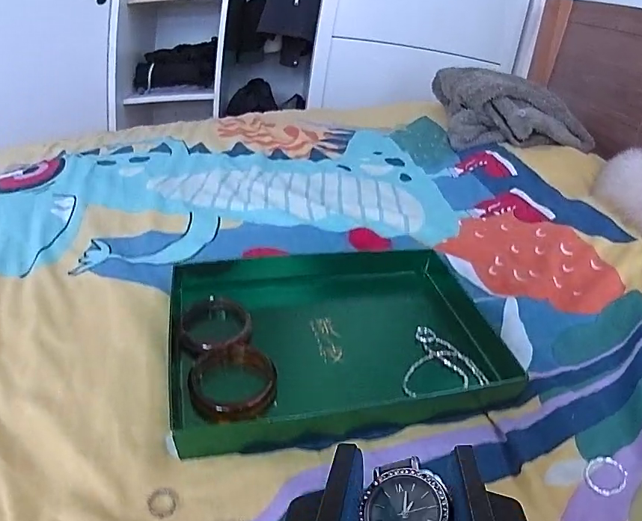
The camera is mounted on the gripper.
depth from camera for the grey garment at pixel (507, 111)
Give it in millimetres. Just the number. 830
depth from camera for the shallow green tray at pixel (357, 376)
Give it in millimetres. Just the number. 398
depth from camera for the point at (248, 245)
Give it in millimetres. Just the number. 573
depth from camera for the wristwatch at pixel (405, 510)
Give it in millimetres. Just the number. 96
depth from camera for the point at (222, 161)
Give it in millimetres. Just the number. 844
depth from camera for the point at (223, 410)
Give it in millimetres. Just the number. 342
